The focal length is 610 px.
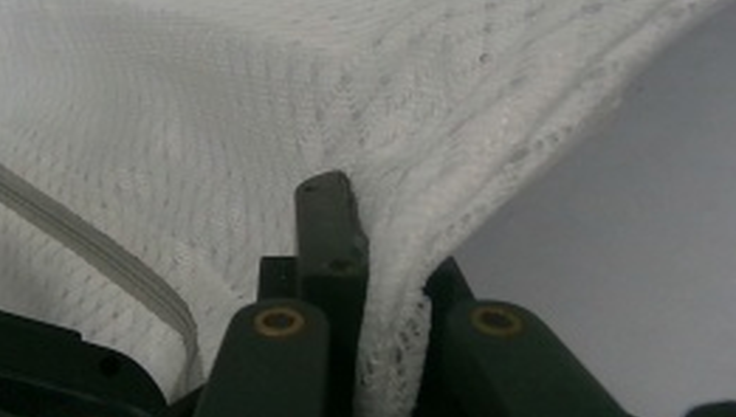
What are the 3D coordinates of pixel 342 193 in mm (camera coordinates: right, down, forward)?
(-5, -3, 104)

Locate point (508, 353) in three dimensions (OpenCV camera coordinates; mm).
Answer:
(15, 16, 69)

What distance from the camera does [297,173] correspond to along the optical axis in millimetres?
158

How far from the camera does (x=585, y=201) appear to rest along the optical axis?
14.2cm

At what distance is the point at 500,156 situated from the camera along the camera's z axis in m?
0.10

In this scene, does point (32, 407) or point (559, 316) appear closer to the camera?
point (32, 407)

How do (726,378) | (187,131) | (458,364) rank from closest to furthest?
(458,364), (726,378), (187,131)

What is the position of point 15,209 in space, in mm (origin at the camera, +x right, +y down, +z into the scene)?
(-115, 1, 188)

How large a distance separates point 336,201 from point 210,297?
0.07 metres

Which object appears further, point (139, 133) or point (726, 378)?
point (139, 133)

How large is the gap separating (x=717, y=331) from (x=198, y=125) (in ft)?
0.45

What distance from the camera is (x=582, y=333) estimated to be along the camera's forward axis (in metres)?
0.14

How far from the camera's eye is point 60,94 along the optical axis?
0.676 feet

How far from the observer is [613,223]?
5.46 inches

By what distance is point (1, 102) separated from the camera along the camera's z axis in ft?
0.71

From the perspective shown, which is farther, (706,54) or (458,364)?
(706,54)

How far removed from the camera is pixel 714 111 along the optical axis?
138 millimetres

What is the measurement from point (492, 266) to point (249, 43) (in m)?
0.09

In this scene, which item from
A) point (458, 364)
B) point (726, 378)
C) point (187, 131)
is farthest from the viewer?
point (187, 131)

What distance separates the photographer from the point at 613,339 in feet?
0.43

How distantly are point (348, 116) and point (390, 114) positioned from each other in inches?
0.64

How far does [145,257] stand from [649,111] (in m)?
0.13

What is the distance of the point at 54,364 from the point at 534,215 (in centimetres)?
10.4
